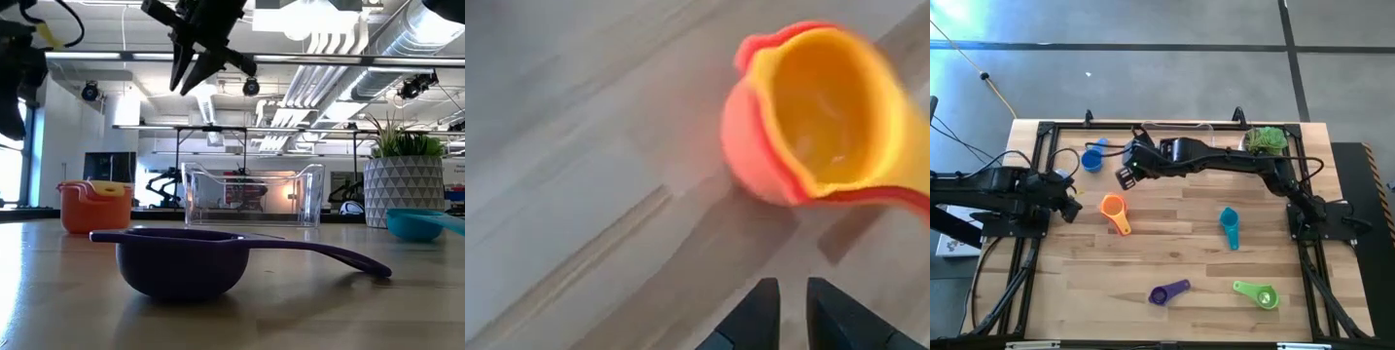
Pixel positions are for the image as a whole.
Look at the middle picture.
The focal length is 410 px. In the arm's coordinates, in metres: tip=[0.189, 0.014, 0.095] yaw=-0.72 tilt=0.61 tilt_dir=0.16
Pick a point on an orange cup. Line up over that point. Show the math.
Orange cup: at (832, 115)
Going straight down, the gripper lands at: (691, 286)
Error right in the image ≈ 0.068 m
Error up in the image ≈ 0.090 m
Image right, in the arm's axes = (cos(yaw), sin(yaw)) = (cos(-0.72), sin(-0.72)) = (0.752, -0.659)
Image up, in the arm's axes = (-sin(yaw), cos(yaw)) = (0.659, 0.752)
Move = error right * image right + error up * image up = 0.068 * (0.752, -0.659) + 0.090 * (0.659, 0.752) = (0.110, 0.023) m
New position = tip + move = (0.189, 0.014) + (0.110, 0.023) = (0.299, 0.037) m
Distance to move = sqrt(0.110^2 + 0.023^2) = 0.112 m
Already lined up (within 0.02 m)? 0.112 >= 0.02, so no
